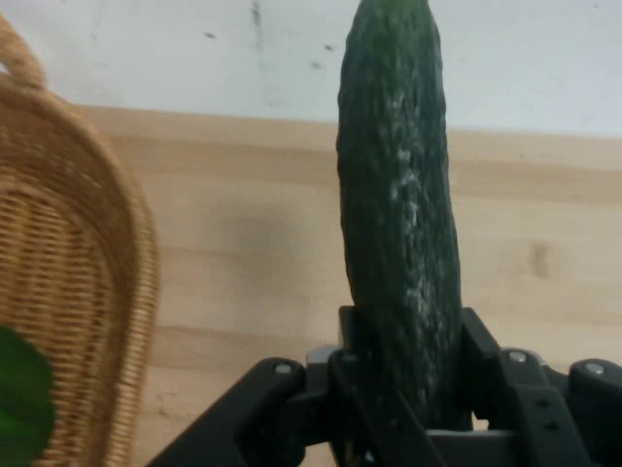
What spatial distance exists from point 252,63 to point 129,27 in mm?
92

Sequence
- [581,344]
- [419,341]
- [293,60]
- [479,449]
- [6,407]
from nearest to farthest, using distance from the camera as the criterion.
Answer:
[479,449]
[419,341]
[6,407]
[581,344]
[293,60]

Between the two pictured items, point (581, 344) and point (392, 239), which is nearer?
point (392, 239)

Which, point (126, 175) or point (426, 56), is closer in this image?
point (426, 56)

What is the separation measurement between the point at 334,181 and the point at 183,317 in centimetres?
12.2

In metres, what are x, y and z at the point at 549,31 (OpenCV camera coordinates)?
(0.156, -0.132, 0.388)

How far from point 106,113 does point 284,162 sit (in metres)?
0.12

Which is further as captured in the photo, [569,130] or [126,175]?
[569,130]

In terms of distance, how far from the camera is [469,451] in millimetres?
106

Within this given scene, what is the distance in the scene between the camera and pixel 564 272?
1.120 feet

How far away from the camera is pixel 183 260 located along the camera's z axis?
0.36m

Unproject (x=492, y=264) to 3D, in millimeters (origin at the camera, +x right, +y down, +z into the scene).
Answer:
(105, 18, 344)

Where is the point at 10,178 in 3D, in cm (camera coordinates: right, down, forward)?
(-18.6, -3.3, 36.6)

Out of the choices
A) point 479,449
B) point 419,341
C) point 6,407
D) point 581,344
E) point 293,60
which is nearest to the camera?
point 479,449

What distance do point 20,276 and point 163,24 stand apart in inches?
7.56

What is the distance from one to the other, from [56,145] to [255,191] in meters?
0.12

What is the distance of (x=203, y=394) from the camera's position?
0.34 m

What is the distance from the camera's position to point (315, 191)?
0.36 metres

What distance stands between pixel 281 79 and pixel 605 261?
0.750 feet

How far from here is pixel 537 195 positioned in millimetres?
354

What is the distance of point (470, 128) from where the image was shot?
372 millimetres

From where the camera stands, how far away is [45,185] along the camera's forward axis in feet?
1.19

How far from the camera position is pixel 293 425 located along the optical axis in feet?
0.42
